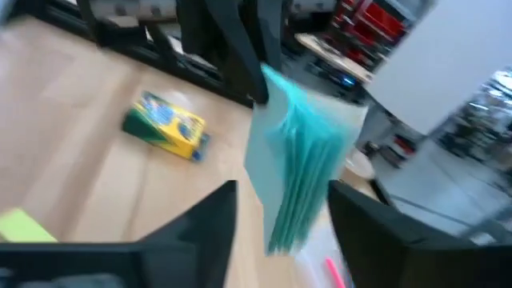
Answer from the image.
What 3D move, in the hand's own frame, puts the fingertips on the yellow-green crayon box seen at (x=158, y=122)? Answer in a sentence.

Measured from the fingertips in the tool frame, the yellow-green crayon box seen at (x=158, y=122) lies 14.1 centimetres left, 3.6 centimetres down and 23.3 centimetres forward.

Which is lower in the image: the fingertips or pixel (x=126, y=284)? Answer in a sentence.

In the image, pixel (x=126, y=284) appears lower than the fingertips.

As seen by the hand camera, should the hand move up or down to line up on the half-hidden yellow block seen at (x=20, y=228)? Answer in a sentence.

To line up on the half-hidden yellow block seen at (x=20, y=228), the camera view shows the gripper should go down.

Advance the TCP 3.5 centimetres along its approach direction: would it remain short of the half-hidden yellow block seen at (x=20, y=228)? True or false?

True

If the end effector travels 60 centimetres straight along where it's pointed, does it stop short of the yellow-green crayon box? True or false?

False

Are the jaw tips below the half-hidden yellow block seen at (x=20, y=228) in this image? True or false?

False.

